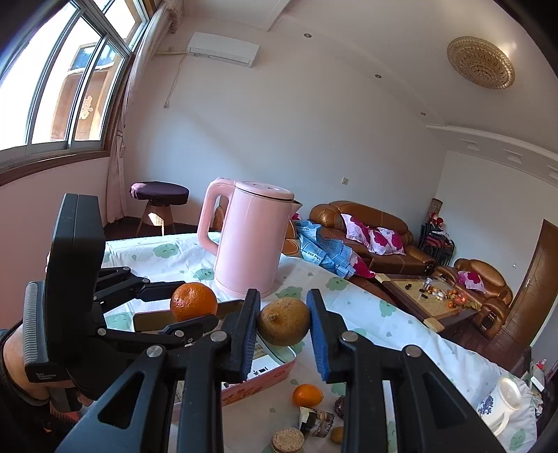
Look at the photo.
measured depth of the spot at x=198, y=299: 17.8 cm
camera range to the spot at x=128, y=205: 194.4 cm
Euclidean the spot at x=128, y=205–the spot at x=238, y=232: 228.2 cm
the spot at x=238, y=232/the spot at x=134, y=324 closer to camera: the spot at x=134, y=324
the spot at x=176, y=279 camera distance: 41.6 cm
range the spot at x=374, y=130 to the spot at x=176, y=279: 331.9 cm
